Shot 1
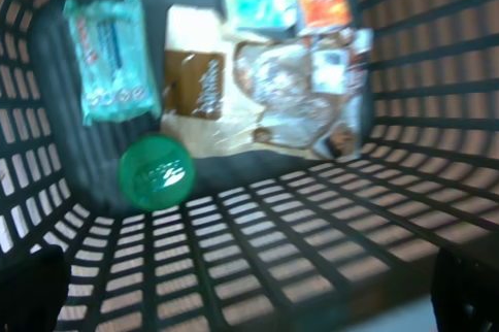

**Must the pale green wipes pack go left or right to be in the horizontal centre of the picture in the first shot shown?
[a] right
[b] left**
a

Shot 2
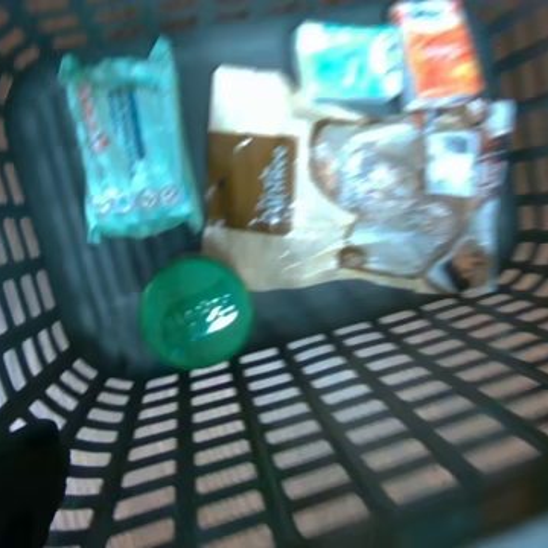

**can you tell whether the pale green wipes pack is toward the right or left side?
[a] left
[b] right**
a

